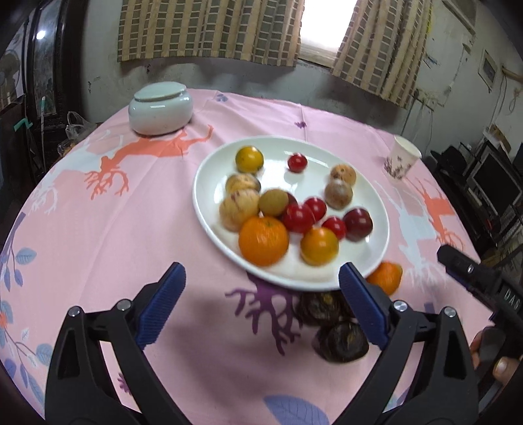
### A curtain drawn across the picture starting from the right side would cover which first, the small brown round fruit located at (338, 192) or the small tan fruit located at (238, 207)?
the small brown round fruit

### If the small brown round fruit located at (338, 192) were picked up and set down right beside the orange located at (264, 236), would it have moved mostly away from the camera or toward the camera?
toward the camera

### If you walked around to the far side and faced the camera, would the small brown round fruit located at (338, 192) be on your left or right relative to the small tan fruit located at (238, 207)?
left

